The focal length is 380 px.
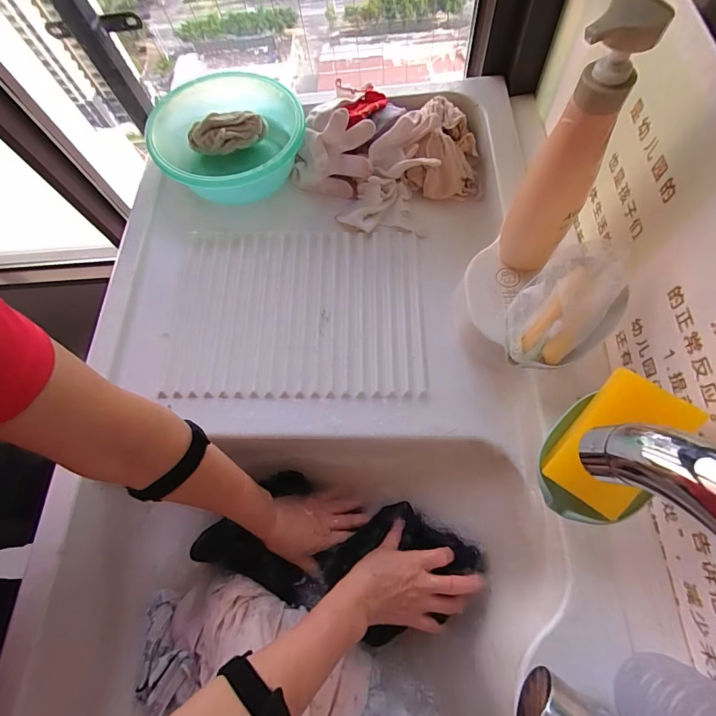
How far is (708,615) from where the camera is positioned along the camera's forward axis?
29.3cm

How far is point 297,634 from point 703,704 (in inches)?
11.86

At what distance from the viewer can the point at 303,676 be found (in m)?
0.334

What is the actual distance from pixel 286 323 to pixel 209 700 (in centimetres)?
38.1

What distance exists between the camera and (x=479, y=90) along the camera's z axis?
0.628 meters

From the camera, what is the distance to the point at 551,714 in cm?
24.5

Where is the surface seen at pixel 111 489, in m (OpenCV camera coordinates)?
(-0.299, 0.160, 0.460)

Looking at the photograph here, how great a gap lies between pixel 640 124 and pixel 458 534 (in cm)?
47.8

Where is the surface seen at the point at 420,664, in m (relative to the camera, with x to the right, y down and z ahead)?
(0.072, 0.354, 0.437)

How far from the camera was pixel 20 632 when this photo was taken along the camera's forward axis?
0.376 metres

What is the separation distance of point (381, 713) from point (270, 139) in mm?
816

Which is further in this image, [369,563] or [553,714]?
[369,563]

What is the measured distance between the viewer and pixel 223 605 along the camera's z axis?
43.8 cm

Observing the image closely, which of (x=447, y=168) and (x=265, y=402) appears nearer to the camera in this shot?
(x=265, y=402)

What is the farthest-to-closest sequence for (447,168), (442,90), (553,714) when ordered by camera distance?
(442,90) → (447,168) → (553,714)

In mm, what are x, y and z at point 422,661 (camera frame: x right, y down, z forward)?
(75, 352, 437)

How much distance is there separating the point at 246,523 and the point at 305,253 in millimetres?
366

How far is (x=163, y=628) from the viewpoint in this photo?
465 millimetres

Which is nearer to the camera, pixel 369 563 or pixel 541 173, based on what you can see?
pixel 541 173

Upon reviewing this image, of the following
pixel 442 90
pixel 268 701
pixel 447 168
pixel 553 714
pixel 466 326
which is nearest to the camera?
pixel 553 714

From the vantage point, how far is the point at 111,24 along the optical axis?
0.731 metres

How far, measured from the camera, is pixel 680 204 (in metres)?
0.309

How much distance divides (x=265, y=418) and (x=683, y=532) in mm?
420
